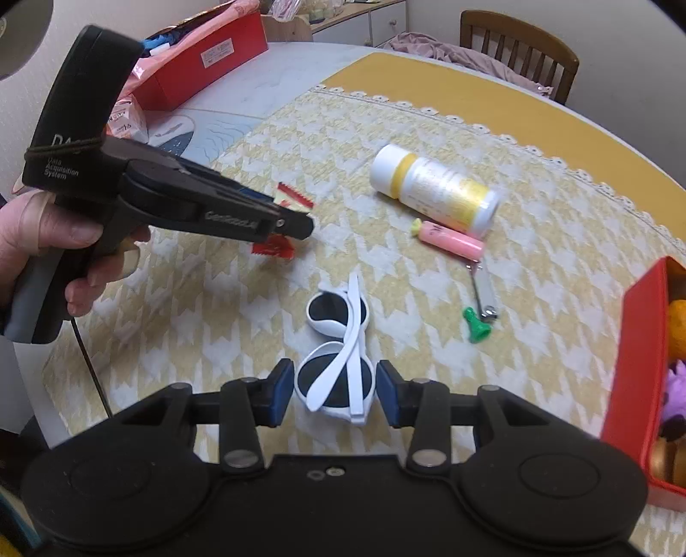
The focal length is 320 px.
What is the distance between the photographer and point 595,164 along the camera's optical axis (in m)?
0.287

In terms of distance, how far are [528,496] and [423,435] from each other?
3.0cm

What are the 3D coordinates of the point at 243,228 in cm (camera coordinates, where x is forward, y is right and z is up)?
(15.4, -4.7, 3.3)

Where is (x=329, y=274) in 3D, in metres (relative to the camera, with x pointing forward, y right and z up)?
(0.251, -0.006, 0.015)

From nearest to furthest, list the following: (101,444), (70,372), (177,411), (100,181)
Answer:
(101,444), (177,411), (100,181), (70,372)

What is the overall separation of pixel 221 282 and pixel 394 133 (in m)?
0.249

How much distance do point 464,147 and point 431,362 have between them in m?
0.248

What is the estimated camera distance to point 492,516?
1.50 inches

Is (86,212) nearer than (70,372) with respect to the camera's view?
Yes

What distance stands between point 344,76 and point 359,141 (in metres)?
0.196

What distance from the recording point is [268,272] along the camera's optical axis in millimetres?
259

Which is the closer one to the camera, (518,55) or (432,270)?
(432,270)

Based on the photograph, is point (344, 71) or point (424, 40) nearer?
point (344, 71)

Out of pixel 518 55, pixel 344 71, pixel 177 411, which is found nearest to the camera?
pixel 177 411

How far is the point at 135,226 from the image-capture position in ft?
0.488

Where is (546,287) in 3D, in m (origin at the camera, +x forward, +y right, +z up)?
(0.224, 0.174, 0.005)

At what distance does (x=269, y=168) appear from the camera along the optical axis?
0.324 metres

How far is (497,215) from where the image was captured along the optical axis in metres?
0.263

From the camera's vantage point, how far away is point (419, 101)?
36.5 cm

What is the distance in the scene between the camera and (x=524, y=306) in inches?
8.65

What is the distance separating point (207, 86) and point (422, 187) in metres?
0.519

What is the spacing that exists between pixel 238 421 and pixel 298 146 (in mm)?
334

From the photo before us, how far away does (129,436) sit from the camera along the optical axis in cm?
5.5
